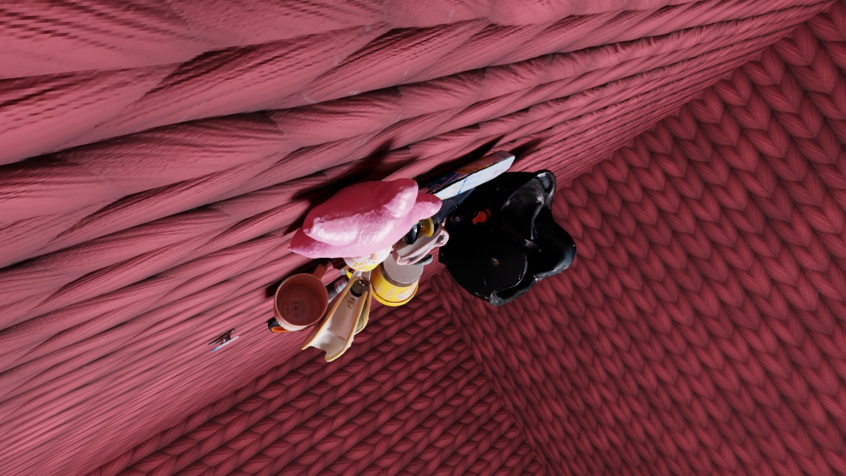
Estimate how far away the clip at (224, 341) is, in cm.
111.3
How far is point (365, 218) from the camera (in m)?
0.623
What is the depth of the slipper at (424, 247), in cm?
109.5
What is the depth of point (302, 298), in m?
0.945
